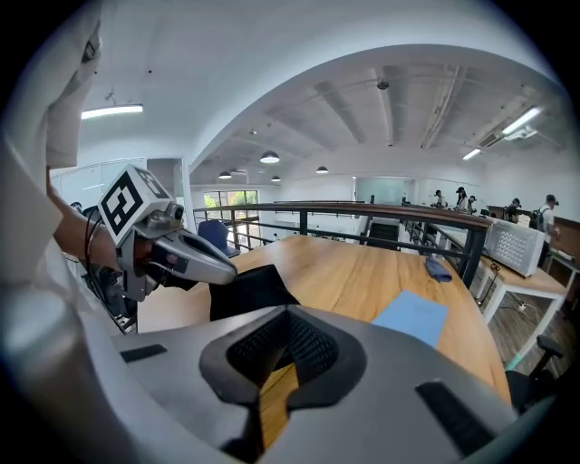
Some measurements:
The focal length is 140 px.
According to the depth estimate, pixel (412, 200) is 4.06 metres from the camera.
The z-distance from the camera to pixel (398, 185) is 4.27 metres.
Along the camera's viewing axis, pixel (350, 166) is 4.76 metres out.
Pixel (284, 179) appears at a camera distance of 6.33 metres.
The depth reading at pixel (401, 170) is 3.84 metres.
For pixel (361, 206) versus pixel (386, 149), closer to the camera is pixel (361, 206).
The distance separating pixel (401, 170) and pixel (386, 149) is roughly 0.97 metres.
